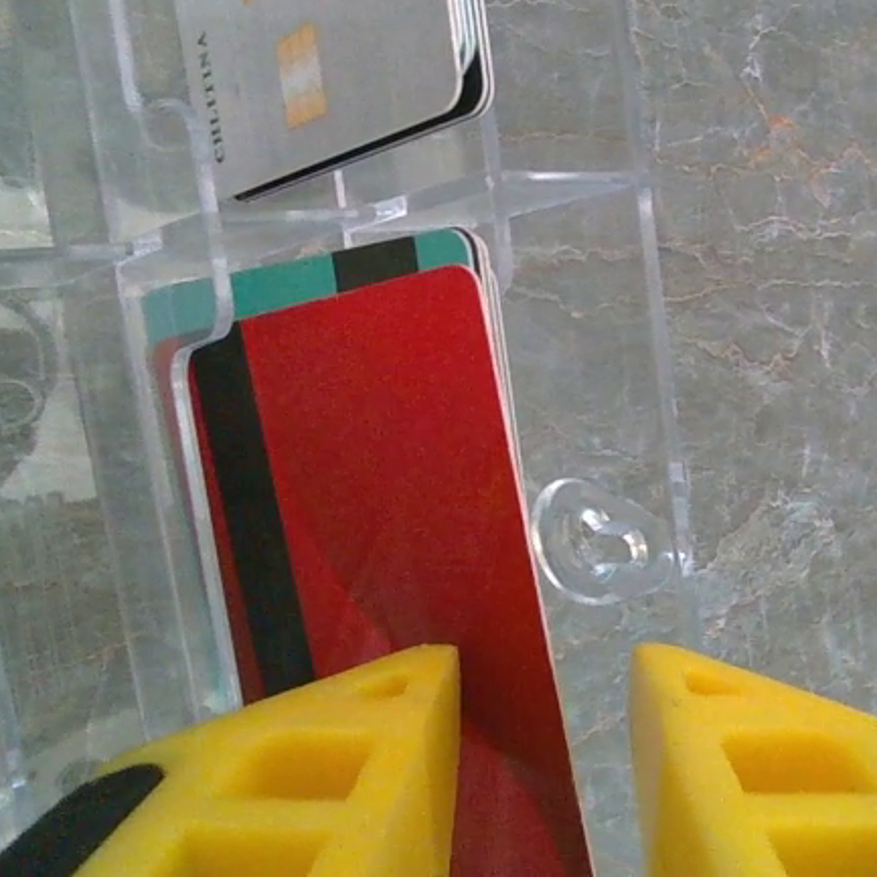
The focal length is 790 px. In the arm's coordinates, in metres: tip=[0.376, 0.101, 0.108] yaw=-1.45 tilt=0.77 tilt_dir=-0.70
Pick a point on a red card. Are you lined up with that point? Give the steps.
Red card: pixel (377, 553)
Going straight down, the gripper lands at: (550, 682)
Gap right in the image ~ -0.016 m
Gap up in the image ~ 0.015 m
Image right, in the arm's axes = (cos(yaw), sin(yaw)) = (cos(-1.45), sin(-1.45)) = (0.121, -0.993)
Image up, in the arm's axes = (-sin(yaw), cos(yaw)) = (0.993, 0.121)
Move = gap right * image right + gap up * image up = -0.016 * (0.121, -0.993) + 0.015 * (0.993, 0.121) = (0.013, 0.018) m
Target = tip + move = (0.376, 0.101) + (0.013, 0.018) = (0.389, 0.119) m
Length of the move = sqrt(0.013**2 + 0.018**2) = 0.022 m
Lined up (within 0.02 m)? 0.022 >= 0.02, so no
